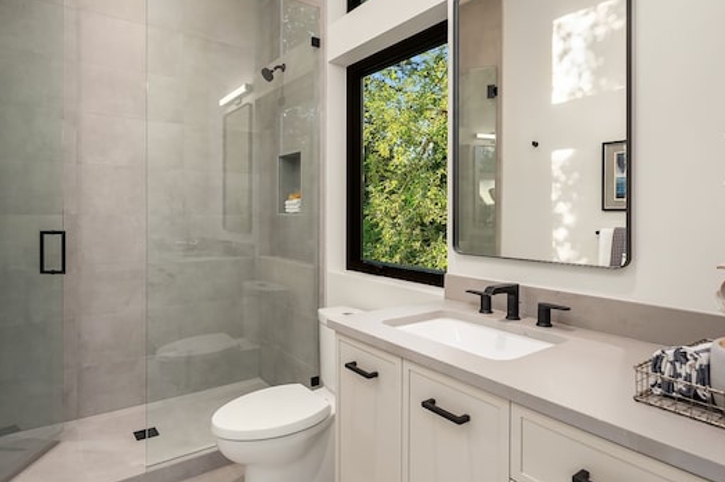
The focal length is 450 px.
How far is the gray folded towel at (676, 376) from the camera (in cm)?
78.5
